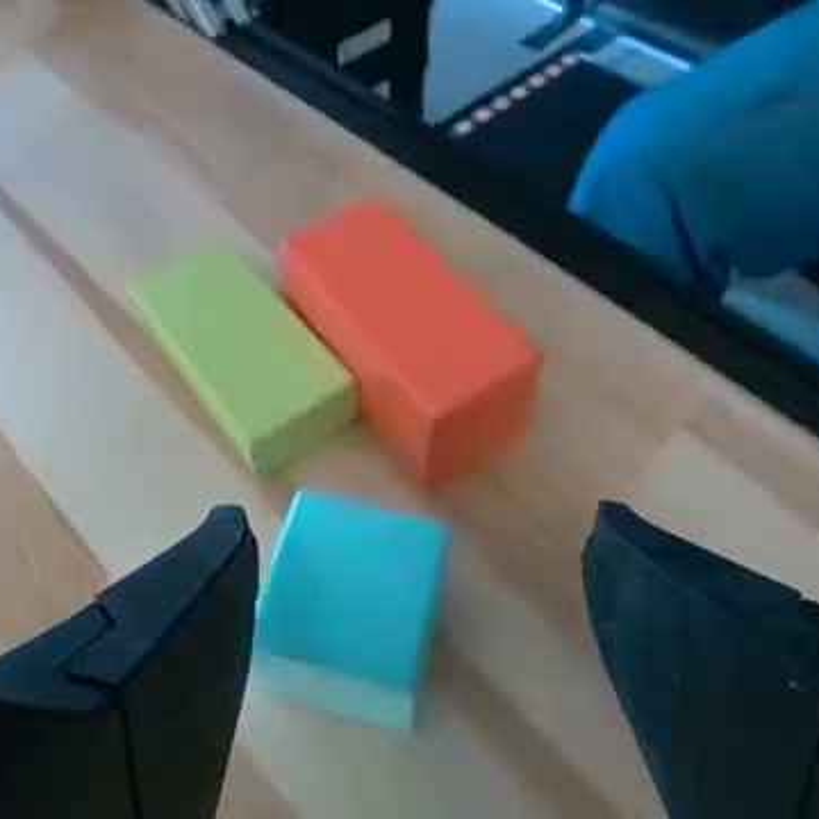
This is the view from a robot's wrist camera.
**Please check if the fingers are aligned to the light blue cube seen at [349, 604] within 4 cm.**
Yes.

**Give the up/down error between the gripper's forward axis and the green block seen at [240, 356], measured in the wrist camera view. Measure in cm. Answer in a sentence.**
In the gripper frame, the vertical correction needed to align with the green block seen at [240, 356] is 0.9 cm up.

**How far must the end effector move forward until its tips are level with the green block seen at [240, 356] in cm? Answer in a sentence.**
Along the gripper's pointing direction, the green block seen at [240, 356] lies ahead of the fingertips by 7.1 cm.

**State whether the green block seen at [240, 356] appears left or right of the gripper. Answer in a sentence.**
Aligning the TCP with the green block seen at [240, 356] requires a shift to the left.

